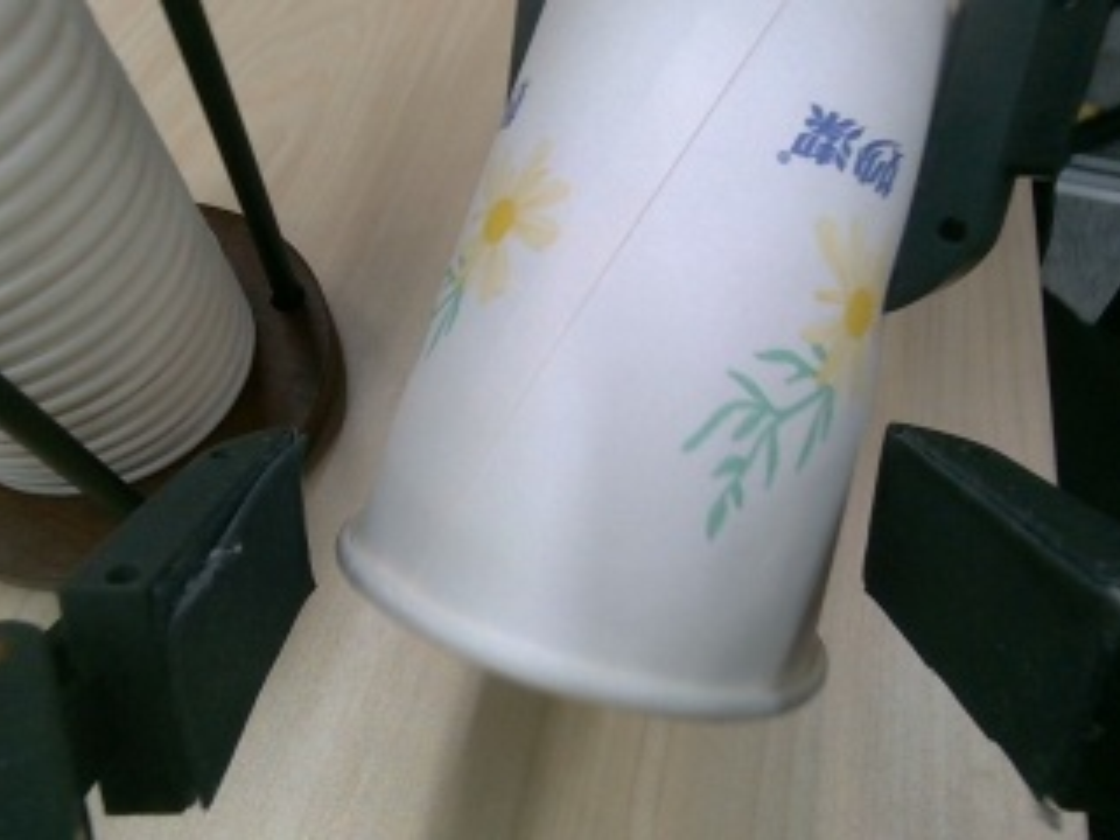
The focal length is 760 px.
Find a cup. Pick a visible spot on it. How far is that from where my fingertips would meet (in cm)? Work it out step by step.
Where the fingertips would meet: pixel (579, 470), depth: about 11.4 cm
Cup: pixel (593, 526), depth: about 7.9 cm
Forward = object depth - fingertip depth = 7.9 - 11.4 = -3.5 cm
Right of the fingertips: about -0.1 cm
Down from the fingertips: about 0.4 cm
Distance = sqrt(forward^2 + right^2 + down^2) = sqrt((-3.5)^2 + (-0.1)^2 + 0.4^2) = 3.5 cm
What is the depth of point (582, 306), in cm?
8.1
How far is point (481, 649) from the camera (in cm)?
8.0
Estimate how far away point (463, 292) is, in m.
0.091
